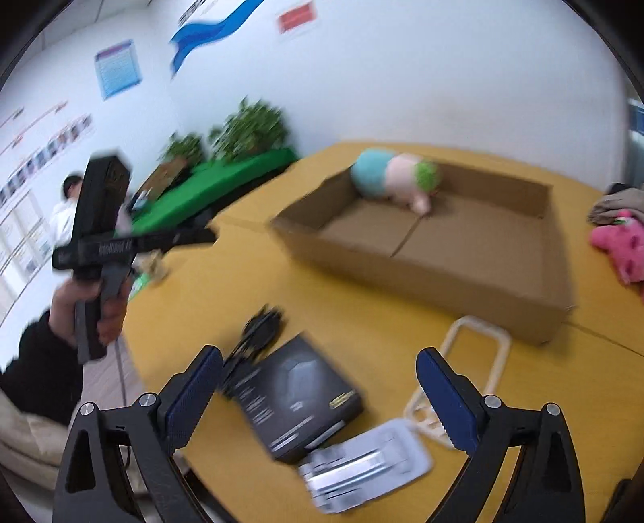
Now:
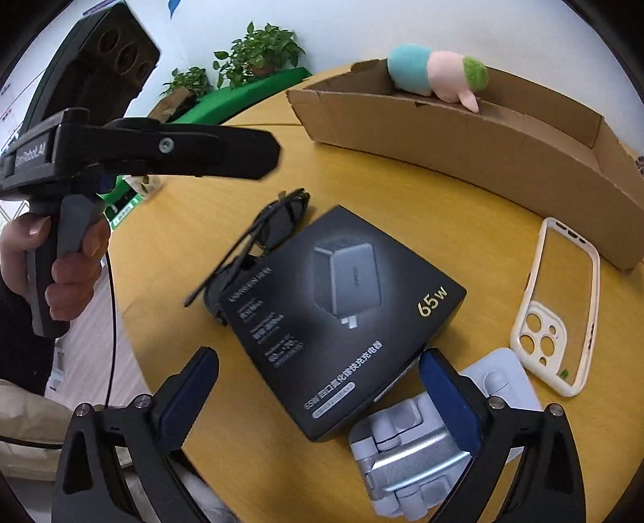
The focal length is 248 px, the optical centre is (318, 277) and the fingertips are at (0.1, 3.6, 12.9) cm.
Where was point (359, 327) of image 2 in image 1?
[302, 408]
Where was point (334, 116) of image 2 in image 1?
[299, 246]
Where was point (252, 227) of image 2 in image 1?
[245, 337]
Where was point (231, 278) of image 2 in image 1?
[232, 369]
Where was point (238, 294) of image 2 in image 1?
[239, 383]
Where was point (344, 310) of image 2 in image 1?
[295, 398]
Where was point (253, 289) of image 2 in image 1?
[249, 381]
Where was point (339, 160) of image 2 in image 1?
[307, 275]
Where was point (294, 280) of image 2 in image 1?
[271, 380]
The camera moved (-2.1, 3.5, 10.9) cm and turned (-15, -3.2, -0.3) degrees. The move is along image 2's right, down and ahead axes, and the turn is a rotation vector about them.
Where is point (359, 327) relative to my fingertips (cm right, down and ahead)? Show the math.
Same point in image 1: (302, 408)
Lens distortion: large, but it has little effect on this depth
With the camera's turn undone = (302, 408) rotated by (15, 3.2, 0.3) degrees = (316, 333)
Disparity in x = 316 - 359 = -43 px
Pixels from centre = 316 - 318 = -2 px
Depth = (focal length * move right - pixels from centre * move ahead) / disparity = (248 * (-2.1) - (-2) * 10.9) / (-43) = (-520.8 - (-21.8)) / (-43) = -499 / (-43) = 11.6 cm
Right of the camera = (x - centre x) * depth / focal length = (359 - 318) * 11.6 / 248 = 1.9 cm
Down from the camera = (y - centre y) * depth / focal length = (327 - 277) * 11.6 / 248 = 2.3 cm
Offset = (right, down, depth) - fingertips = (1.9, 2.3, 11.6) - (0.1, 3.6, 12.9) = (1.8, -1.3, -1.3) cm
Between the fingers? maybe
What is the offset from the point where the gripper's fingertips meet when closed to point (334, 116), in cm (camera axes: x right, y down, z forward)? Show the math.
Same point in image 1: (299, 246)
Lens distortion: too large to triangulate
Depth by eye: about 23.2 cm
Right of the camera: about 1.8 cm
Down from the camera: about -17.8 cm
Offset = (right, down, depth) - fingertips = (1.8, -17.8, 23.2) - (0.1, 3.6, 12.9) = (1.7, -21.4, 10.3) cm
Between the fingers? no
